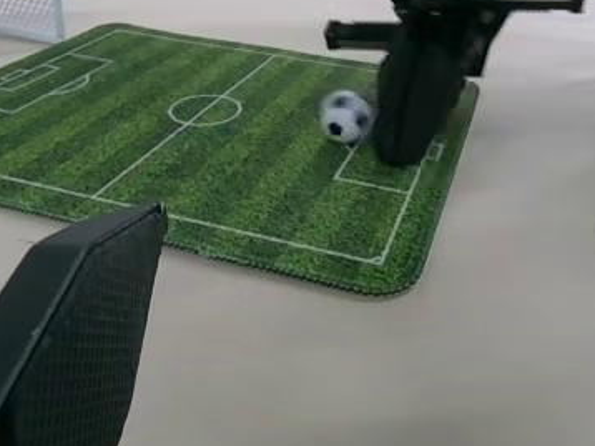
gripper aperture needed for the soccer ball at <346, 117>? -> 0.023 meters
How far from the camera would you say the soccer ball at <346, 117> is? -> 0.274 meters
